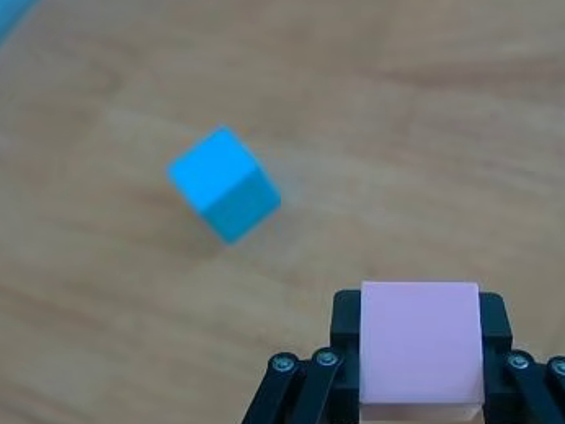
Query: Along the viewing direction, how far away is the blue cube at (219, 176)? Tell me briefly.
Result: Depth: 0.261 meters.
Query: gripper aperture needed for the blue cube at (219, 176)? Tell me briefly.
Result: Something like 0.030 meters.
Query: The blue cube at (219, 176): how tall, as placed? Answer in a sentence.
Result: I'd say 0.031 meters.
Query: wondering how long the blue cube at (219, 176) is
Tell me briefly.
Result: close to 0.043 meters
